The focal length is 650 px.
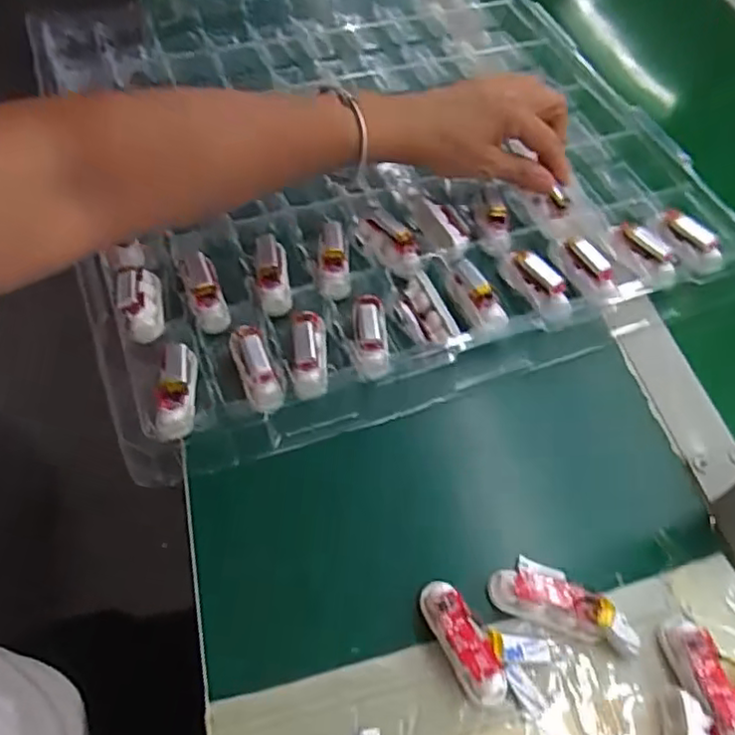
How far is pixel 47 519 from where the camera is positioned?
1.03 metres

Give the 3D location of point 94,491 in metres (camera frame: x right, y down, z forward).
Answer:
(-0.438, 0.200, 1.042)

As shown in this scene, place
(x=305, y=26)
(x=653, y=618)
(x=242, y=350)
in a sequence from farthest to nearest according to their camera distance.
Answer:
(x=305, y=26)
(x=242, y=350)
(x=653, y=618)

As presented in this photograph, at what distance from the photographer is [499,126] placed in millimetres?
453

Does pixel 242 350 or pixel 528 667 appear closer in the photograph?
pixel 528 667

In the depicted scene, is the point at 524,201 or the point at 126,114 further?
the point at 524,201

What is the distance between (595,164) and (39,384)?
2.615 feet

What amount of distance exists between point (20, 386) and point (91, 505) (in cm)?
22.6

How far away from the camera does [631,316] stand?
0.45 metres

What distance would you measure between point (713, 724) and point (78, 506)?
3.174 feet

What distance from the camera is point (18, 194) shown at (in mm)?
340

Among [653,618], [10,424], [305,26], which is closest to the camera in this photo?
[653,618]

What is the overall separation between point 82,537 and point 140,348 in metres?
0.75

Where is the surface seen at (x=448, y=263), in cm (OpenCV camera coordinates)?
(5.6, -7.2, 45.0)

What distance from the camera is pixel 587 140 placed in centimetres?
54.1

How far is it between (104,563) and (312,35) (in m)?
0.85

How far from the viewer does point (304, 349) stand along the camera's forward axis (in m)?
0.40

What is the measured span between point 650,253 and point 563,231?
0.211 ft

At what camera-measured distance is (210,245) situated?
17.98 inches

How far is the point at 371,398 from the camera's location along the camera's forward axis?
0.40 metres

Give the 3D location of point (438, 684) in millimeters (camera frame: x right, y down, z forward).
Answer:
(36, 160, 324)

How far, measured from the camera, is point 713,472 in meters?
0.39
